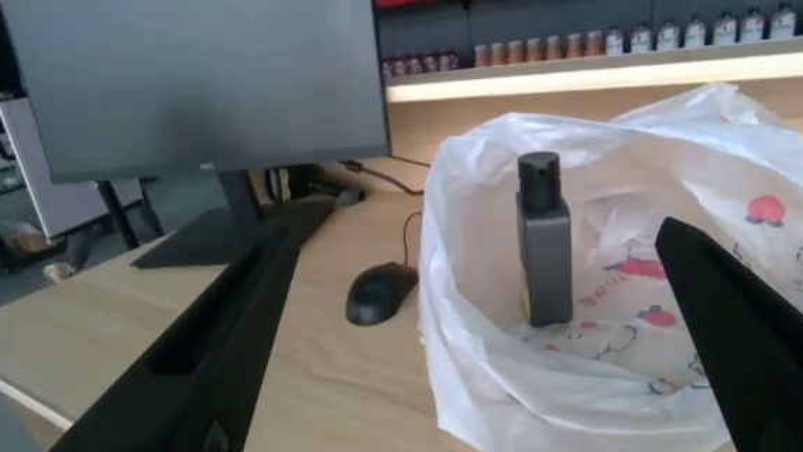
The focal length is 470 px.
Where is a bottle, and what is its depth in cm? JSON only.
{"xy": [542, 247], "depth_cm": 35.3}
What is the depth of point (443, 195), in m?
0.34
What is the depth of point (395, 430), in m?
0.31
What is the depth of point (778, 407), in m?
0.08
